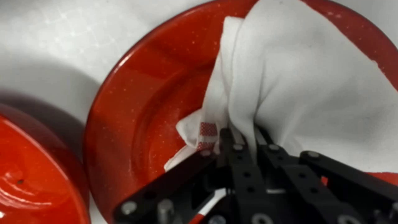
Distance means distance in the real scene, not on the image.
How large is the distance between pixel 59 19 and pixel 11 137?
0.332 ft

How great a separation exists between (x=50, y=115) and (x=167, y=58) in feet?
0.35

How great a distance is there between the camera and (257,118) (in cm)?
15.9

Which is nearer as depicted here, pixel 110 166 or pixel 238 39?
pixel 238 39

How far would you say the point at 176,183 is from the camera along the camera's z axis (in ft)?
0.32

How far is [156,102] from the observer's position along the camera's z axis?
17.0 cm

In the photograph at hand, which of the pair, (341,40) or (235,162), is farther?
(341,40)

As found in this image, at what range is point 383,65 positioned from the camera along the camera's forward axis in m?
0.15

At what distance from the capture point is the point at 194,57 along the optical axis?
0.512ft

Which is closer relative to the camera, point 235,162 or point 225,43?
point 235,162

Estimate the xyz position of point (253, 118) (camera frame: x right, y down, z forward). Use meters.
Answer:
(0.036, 0.004, 0.154)

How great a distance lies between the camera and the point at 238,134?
0.15 metres

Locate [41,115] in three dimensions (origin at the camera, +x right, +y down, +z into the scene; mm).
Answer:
(-124, 2, 178)

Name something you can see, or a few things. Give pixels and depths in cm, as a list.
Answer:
- white towel [310,77]: 14.9 cm
- red bowl [30,174]: 19.5 cm
- red plate [131,84]: 15.8 cm

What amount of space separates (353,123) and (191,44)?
126 millimetres

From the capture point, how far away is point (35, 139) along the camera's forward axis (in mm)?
129

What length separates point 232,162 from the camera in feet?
0.36

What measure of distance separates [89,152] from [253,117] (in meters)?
0.12
